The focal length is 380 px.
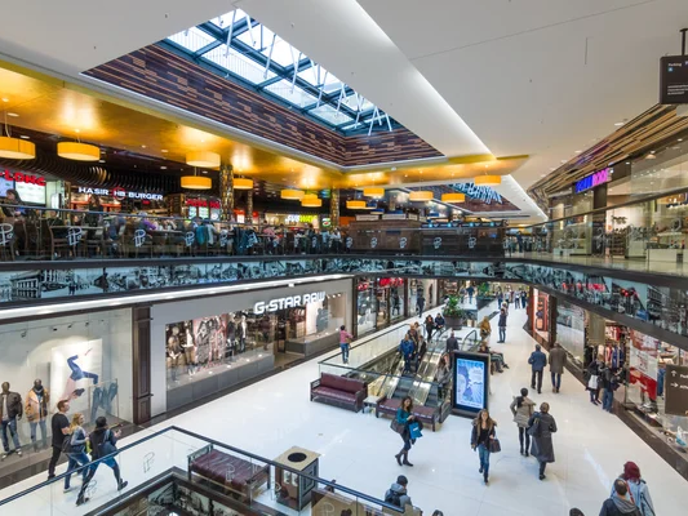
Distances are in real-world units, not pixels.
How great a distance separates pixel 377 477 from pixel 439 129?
866 cm

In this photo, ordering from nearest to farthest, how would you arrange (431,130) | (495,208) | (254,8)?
(254,8) < (431,130) < (495,208)

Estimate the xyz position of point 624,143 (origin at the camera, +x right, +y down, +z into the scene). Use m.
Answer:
(8.07, -3.29, 10.78)

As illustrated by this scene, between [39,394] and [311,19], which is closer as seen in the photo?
[311,19]

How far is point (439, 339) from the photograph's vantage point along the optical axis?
15.8 metres

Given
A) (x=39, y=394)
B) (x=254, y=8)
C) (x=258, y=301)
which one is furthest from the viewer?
(x=258, y=301)

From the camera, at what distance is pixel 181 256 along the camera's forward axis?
9.77m

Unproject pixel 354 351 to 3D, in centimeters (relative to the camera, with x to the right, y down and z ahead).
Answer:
(38, 339, 1375)

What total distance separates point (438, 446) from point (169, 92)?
991 cm

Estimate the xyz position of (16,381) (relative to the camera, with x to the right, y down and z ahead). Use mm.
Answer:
(-7070, 2660, 8333)

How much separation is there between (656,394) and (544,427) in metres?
4.58

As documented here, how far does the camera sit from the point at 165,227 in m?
9.49

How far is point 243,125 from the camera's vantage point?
10.7 metres

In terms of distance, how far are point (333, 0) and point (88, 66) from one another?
464 cm

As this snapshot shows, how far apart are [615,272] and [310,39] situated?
6825mm

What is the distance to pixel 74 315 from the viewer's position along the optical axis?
8.50 meters

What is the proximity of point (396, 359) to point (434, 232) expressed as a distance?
5.67 m

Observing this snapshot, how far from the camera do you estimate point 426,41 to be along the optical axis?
17.5 ft

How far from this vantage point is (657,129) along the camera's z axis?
9558mm

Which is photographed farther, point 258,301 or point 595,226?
point 258,301

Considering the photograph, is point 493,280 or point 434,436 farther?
point 493,280

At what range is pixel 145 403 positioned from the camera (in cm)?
962

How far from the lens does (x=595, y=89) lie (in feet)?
22.6
